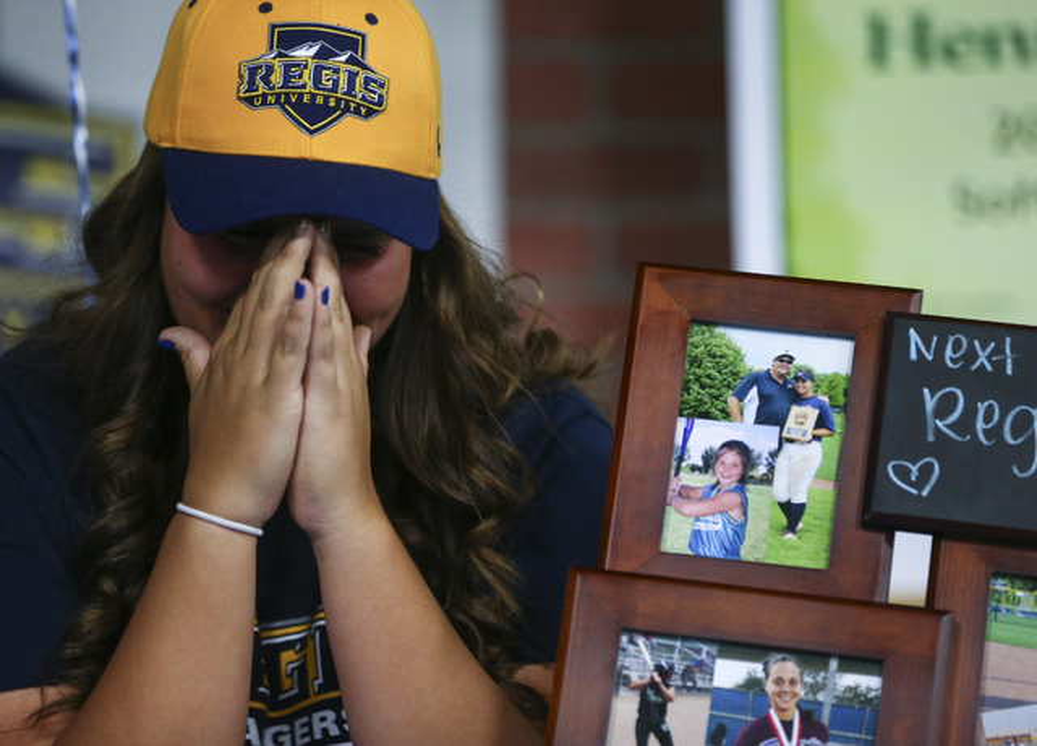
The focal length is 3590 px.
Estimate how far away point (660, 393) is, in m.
2.215
